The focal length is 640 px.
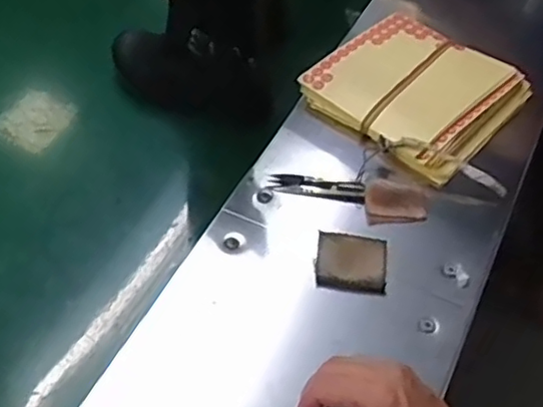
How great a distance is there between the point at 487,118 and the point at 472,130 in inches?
1.17

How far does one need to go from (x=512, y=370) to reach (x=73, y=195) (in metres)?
1.364

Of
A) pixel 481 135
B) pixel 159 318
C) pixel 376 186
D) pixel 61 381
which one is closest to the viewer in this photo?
pixel 61 381

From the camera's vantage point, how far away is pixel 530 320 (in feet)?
5.177

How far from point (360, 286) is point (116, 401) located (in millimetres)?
942

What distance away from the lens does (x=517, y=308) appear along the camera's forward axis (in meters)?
1.559

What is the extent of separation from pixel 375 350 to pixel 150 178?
290 millimetres

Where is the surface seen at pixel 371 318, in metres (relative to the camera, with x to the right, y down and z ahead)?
(0.085, 0.098, 0.542)

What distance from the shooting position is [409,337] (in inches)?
20.81

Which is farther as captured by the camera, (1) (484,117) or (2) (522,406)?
(2) (522,406)

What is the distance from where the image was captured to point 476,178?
0.608 metres

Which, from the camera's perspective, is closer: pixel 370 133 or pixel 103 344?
pixel 103 344

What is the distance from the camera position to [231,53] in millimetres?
633

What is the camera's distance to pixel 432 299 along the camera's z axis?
21.04 inches

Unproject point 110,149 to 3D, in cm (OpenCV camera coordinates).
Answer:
(-17.4, -5.8, 69.0)

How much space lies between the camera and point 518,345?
5.306 ft

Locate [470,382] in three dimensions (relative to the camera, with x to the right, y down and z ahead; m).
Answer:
(0.517, 0.465, 1.647)

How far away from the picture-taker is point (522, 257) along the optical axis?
4.747 ft

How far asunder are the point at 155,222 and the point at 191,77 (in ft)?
0.509

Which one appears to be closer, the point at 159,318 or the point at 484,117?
the point at 484,117

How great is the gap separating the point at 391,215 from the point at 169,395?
34.12 inches

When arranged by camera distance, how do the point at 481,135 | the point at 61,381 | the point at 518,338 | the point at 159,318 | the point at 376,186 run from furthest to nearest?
the point at 518,338, the point at 159,318, the point at 481,135, the point at 376,186, the point at 61,381

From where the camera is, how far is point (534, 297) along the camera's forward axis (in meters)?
1.527
